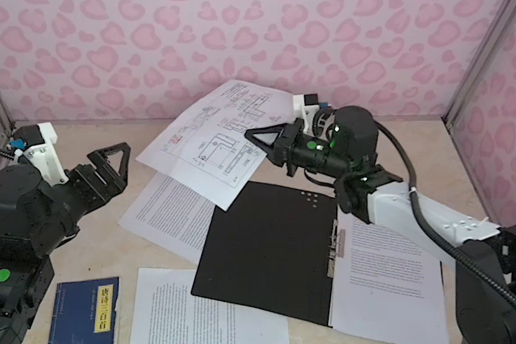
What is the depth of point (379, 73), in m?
1.16
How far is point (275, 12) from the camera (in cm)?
103.5
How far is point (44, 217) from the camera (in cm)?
55.1
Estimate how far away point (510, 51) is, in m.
1.04
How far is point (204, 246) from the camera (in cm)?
99.7
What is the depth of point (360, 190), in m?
0.69
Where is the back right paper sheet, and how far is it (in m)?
(430, 337), 0.868 m
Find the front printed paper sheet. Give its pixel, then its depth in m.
(175, 332), 0.878 m
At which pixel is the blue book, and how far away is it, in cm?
(80, 339), 86.3 cm
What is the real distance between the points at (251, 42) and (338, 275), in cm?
55.5
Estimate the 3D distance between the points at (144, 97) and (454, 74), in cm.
78.1
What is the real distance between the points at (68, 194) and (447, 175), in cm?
91.7
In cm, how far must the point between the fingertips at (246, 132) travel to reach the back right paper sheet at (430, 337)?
51.4
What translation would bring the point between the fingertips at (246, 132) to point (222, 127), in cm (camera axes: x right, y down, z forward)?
-4.3, -1.2, 2.8
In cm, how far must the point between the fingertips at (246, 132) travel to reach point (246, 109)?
7.6
